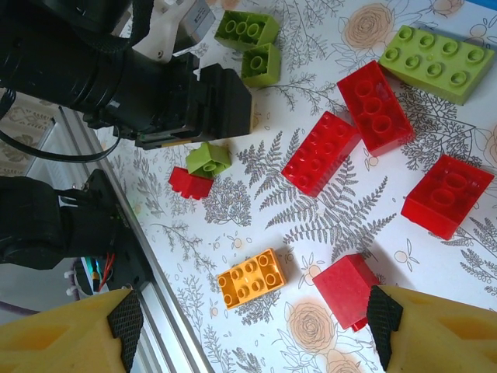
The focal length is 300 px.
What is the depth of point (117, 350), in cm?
7.8
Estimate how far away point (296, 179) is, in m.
0.25
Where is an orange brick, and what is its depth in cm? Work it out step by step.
Position in the image: (250, 278)
Edges: (242, 261), (258, 297)
Span in pixels = sqrt((258 - 242)^2 + (297 - 261)^2) = 39 px
Physical span ≈ 3.2 cm
Distance from the camera = focal length * physical span / span in pixels = 300 * 3.2 / 39 = 24.6 cm
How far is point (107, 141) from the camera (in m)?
0.46
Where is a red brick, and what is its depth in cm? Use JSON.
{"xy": [349, 288], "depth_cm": 20.1}
